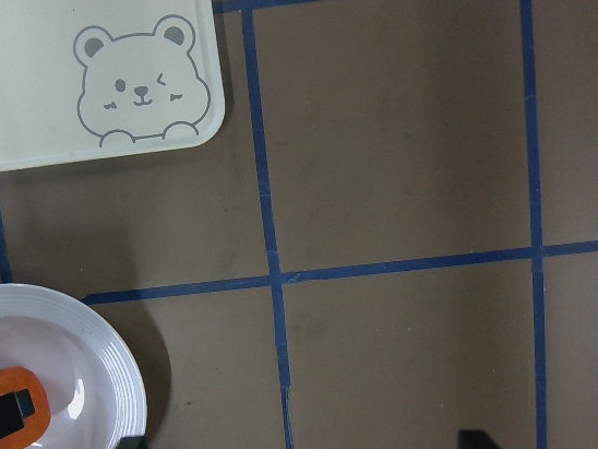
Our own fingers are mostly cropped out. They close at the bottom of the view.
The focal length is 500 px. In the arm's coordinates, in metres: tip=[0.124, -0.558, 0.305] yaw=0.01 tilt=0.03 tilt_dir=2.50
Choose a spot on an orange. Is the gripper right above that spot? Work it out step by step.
Orange: pixel (1, 381)
Where the gripper would land: (283, 298)
Offset right in the image ≈ -0.240 m
Offset up in the image ≈ -0.062 m
Image right, in the arm's axes = (cos(yaw), sin(yaw)) = (cos(0.01), sin(0.01)) = (1.000, 0.010)
Image up, in the arm's axes = (-sin(yaw), cos(yaw)) = (-0.010, 1.000)
Move = offset right · image right + offset up · image up = -0.240 · (1.000, 0.010) + (-0.062) · (-0.010, 1.000) = (-0.239, -0.064) m
Goal = tip + move = (0.124, -0.558) + (-0.239, -0.064) = (-0.115, -0.622) m
Length of the move = √((-0.239)² + (-0.064)²) = 0.247 m
Lined up (within 0.02 m)? 0.247 ≥ 0.02, so no
